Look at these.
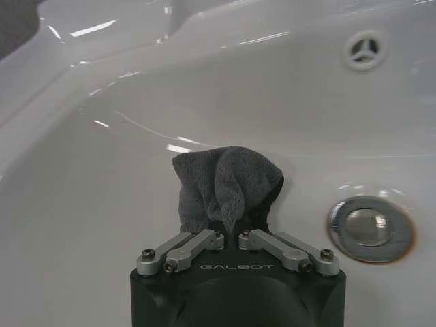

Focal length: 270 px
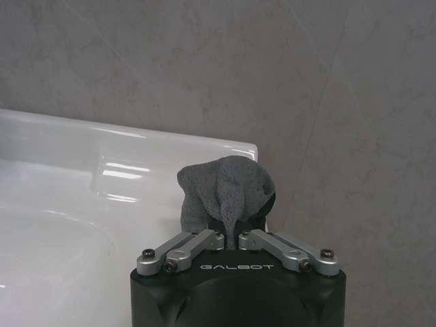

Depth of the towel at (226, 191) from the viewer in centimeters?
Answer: 18.8
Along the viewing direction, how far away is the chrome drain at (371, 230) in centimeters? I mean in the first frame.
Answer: 20.7
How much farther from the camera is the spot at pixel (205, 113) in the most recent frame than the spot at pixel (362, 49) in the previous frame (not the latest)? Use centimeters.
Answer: 18.5
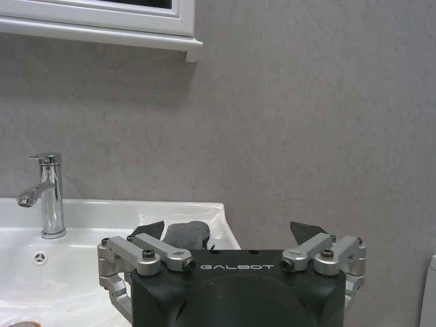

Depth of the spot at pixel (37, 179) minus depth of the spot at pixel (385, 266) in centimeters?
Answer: -16.6
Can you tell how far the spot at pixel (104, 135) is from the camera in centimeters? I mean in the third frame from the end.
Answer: 27.3
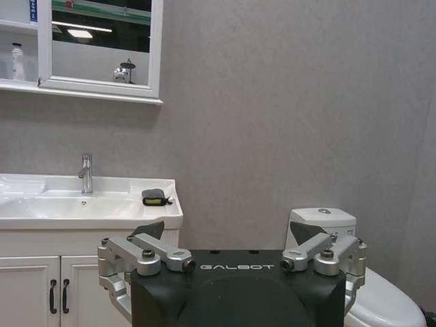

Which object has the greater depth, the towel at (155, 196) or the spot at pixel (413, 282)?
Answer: spot at pixel (413, 282)
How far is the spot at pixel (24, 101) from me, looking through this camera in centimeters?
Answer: 115.9
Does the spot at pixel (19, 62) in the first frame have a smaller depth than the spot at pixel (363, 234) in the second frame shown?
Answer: yes
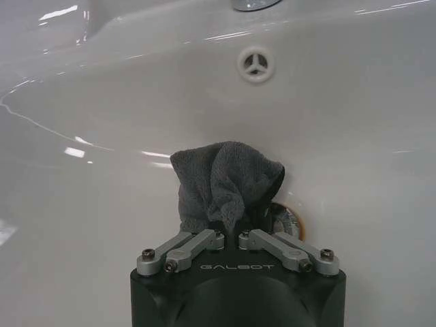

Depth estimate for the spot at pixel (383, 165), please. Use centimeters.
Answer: 20.4
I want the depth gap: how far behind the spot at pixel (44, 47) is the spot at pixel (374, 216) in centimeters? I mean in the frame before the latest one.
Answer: 62.2
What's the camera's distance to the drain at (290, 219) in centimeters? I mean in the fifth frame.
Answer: 22.0
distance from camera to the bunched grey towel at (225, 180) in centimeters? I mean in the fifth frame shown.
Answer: 19.0
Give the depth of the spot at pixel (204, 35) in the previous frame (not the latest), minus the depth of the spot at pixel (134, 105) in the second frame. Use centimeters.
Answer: 90.0
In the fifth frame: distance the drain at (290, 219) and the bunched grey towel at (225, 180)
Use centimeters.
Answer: 7.2
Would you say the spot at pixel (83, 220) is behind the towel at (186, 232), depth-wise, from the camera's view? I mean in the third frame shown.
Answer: yes
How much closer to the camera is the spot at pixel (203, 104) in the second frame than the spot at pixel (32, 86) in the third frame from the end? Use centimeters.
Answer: 25.7
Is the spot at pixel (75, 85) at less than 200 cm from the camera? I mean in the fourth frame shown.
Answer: yes
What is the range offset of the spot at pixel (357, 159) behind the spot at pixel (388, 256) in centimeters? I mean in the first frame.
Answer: 3.8
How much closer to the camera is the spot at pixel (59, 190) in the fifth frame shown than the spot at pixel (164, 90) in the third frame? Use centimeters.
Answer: 38.2
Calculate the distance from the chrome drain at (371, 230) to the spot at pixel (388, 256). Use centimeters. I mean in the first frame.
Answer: 2.2
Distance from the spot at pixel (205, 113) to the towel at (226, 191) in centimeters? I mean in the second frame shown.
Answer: 20.8
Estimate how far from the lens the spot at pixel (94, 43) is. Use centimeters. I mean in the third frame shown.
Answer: 63.3
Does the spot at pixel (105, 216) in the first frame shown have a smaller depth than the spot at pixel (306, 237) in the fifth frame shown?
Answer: no
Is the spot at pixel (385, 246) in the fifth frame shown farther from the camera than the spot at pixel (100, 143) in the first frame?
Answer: no
